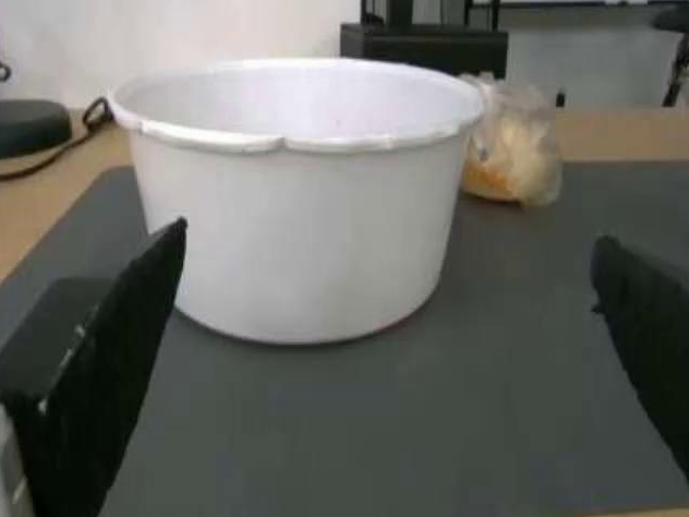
Range to the spot at pixel (511, 297)?
332 mm

Figure out whether the spot at pixel (50, 125) or the baggie at (509, 147) is nearer the camera.
the baggie at (509, 147)

distance camera the spot at pixel (408, 221)
275 mm

